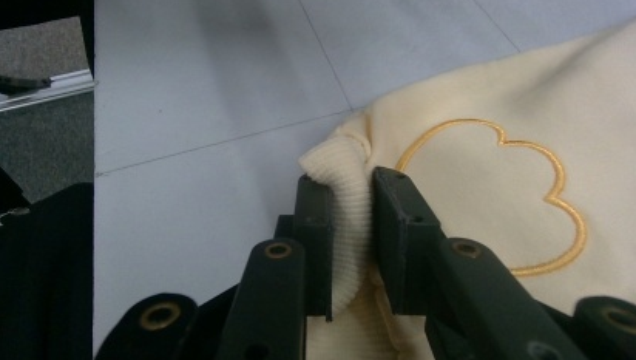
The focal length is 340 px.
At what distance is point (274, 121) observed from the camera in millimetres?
145

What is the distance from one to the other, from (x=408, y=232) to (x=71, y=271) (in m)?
0.19

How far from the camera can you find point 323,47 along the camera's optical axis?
0.17 m

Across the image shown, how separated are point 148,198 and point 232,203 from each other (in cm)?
3.2

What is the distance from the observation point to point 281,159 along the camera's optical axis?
0.14 m

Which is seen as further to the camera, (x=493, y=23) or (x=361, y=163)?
(x=493, y=23)

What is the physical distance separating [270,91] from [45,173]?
975 millimetres

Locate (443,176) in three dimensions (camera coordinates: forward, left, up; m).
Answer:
(0.101, -0.038, 0.001)

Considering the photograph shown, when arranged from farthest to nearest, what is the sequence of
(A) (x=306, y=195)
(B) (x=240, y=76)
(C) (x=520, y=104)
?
(B) (x=240, y=76)
(C) (x=520, y=104)
(A) (x=306, y=195)

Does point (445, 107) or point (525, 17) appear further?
point (525, 17)

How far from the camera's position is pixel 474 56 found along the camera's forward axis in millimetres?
164

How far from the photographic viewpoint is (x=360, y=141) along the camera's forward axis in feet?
0.33

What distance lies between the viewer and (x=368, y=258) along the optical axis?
8.8 centimetres

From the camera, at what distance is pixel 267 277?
0.198ft

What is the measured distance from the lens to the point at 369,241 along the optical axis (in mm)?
88

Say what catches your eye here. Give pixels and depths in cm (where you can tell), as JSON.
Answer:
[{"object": "embroidered heart", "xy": [494, 195]}, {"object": "ribbed cuff", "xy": [334, 156], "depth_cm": 9.3}]

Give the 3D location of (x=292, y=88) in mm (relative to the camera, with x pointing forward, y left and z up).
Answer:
(153, 12, 42)

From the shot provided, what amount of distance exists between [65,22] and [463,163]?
142.7 cm
